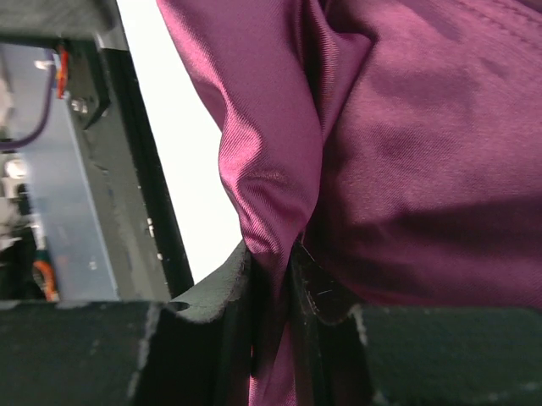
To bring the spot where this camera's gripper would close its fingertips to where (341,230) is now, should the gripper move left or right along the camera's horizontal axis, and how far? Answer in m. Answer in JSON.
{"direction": "right", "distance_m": 0.032}

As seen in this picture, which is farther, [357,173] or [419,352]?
[357,173]

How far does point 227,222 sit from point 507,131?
0.148m

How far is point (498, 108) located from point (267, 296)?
0.094 m

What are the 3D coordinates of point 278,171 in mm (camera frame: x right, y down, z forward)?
(2, -11, 118)

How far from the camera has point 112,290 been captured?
370 mm

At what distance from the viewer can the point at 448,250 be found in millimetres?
117

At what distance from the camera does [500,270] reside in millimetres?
106

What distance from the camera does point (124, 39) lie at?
26.2 centimetres

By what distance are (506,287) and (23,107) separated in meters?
0.671

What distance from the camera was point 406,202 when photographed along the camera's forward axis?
12.3 cm

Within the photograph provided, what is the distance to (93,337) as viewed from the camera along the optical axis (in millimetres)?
31

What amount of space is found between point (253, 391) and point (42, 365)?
9.7 centimetres

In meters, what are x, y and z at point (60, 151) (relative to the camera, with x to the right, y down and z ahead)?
(-0.275, -0.063, 0.426)

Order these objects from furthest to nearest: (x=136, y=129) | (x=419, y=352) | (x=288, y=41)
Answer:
(x=136, y=129), (x=288, y=41), (x=419, y=352)

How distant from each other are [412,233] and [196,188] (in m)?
0.142

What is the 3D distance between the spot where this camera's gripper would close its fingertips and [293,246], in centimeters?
2.6

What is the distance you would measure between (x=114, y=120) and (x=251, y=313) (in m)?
0.245

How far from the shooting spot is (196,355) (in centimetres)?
4.8

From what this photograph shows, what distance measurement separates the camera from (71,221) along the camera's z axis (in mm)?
446

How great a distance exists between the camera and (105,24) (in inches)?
10.67

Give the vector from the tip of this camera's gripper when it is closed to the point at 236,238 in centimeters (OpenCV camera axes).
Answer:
(-2.0, 0.5, 5.1)

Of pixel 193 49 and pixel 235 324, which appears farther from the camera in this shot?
pixel 193 49

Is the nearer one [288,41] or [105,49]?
[288,41]

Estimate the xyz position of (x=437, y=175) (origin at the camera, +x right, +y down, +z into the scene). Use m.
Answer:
(0.057, -0.009, 0.113)

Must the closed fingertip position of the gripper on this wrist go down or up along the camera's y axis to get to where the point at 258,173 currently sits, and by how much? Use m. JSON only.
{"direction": "up", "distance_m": 0.026}

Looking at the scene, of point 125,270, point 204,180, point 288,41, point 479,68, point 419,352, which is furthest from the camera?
point 125,270
